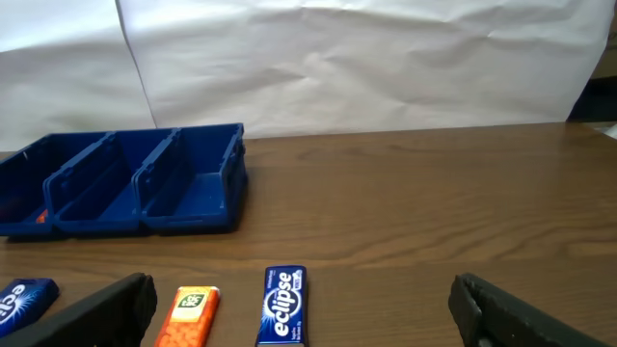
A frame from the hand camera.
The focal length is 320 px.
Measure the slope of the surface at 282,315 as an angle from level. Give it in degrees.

4

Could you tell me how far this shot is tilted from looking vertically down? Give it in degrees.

60

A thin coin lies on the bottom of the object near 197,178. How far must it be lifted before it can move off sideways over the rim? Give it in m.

0.078

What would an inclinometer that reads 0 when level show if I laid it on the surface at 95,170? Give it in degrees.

88

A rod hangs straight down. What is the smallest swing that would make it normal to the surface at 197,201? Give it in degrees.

0

